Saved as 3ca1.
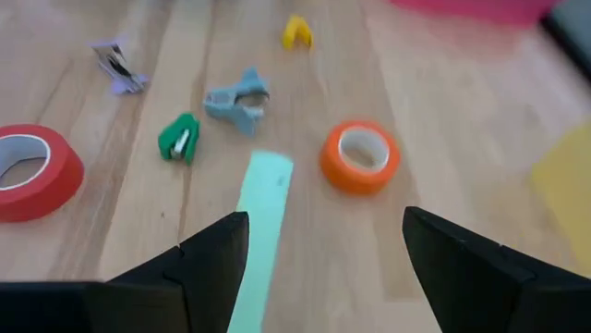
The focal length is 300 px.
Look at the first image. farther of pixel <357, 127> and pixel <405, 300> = pixel <357, 127>
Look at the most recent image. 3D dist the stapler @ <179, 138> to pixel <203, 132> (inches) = 1.1
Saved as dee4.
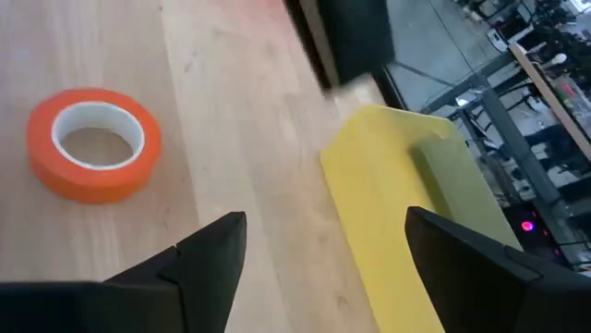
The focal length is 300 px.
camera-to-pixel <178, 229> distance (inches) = 7.3
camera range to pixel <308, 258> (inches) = 9.2
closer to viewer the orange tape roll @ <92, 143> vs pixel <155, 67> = orange tape roll @ <92, 143>
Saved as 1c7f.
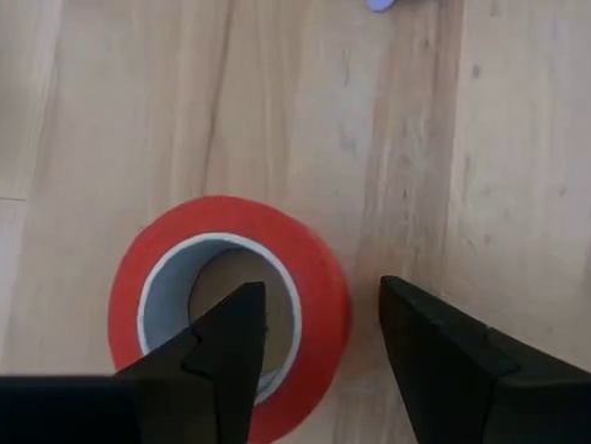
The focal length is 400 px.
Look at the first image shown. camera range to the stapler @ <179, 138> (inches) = 8.9
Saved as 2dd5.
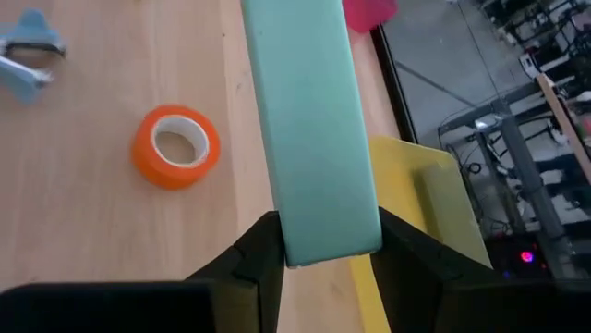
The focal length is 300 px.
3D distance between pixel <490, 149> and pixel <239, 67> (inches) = 106.0
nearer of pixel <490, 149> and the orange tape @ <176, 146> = orange tape @ <176, 146>
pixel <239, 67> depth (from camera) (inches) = 12.7
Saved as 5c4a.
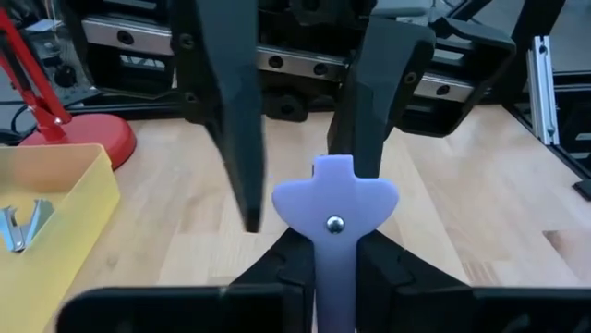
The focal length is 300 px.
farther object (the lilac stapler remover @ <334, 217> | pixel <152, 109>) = pixel <152, 109>
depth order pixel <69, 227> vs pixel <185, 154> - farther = pixel <185, 154>
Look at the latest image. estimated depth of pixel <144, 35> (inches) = 4.8
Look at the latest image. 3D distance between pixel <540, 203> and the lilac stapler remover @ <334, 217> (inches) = 13.6
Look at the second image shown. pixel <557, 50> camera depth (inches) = 89.4
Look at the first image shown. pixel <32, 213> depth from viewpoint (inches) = 7.3
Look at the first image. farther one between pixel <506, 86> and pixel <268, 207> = pixel <506, 86>
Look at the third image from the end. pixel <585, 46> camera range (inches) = 3.7
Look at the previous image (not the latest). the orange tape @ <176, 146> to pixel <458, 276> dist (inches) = 9.1
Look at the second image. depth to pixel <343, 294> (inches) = 9.3
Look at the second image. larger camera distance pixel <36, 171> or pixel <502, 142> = pixel <502, 142>
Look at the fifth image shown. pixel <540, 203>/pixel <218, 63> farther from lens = pixel <540, 203>
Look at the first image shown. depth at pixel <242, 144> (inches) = 9.9
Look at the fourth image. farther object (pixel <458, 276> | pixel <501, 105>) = pixel <501, 105>
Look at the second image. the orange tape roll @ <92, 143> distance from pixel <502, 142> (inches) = 105.8
